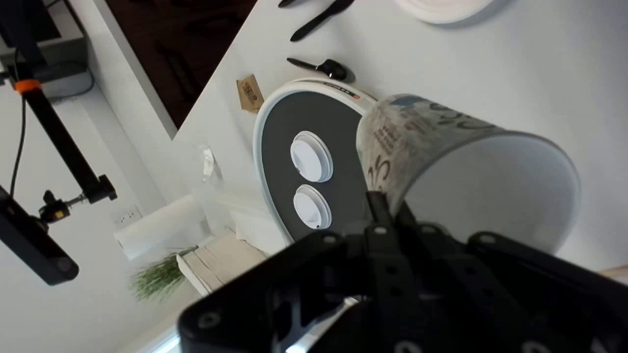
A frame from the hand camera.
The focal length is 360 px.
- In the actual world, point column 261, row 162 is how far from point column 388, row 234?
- 662 mm.
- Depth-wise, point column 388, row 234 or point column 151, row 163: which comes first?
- Point column 388, row 234.
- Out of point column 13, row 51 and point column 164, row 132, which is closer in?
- Point column 13, row 51.
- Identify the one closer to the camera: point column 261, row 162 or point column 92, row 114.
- Point column 261, row 162.
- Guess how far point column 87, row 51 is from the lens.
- 1302 mm.
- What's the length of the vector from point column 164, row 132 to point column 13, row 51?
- 652 mm.
